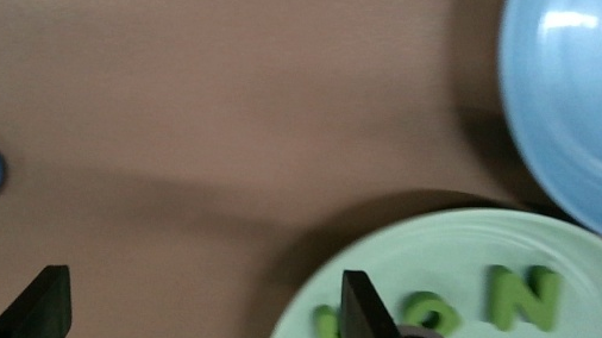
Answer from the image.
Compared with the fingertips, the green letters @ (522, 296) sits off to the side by 148 mm to the right.
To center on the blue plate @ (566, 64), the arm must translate right.
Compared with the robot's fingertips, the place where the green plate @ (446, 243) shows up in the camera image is higher.
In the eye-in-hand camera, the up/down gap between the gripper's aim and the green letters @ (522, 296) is 29 mm down.
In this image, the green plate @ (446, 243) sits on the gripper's right.
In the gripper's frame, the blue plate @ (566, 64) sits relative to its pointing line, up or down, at 82 mm up.
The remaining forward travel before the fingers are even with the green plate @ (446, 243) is 55 mm.
